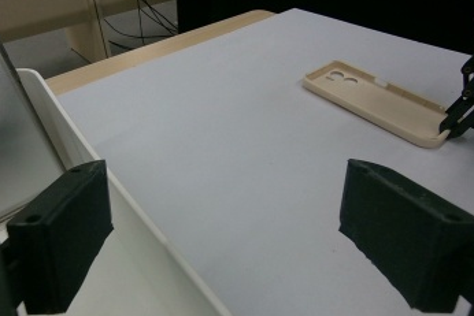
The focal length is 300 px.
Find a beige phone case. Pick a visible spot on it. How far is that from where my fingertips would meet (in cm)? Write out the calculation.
Where the fingertips would meet: pixel (227, 174), depth ≈ 11.4 cm
Beige phone case: pixel (391, 107), depth ≈ 35.4 cm
Forward = object depth - fingertip depth = 35.4 - 11.4 = 24.0 cm
Right of the fingertips ≈ 21.7 cm
Down from the fingertips ≈ -6.5 cm
Distance = sqrt(forward^2 + right^2 + down^2) = sqrt(24.0^2 + 21.7^2 + (-6.5)^2) = 33.0 cm
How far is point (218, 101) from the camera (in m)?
0.370
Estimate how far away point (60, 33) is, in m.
2.310
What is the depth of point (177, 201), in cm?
25.5
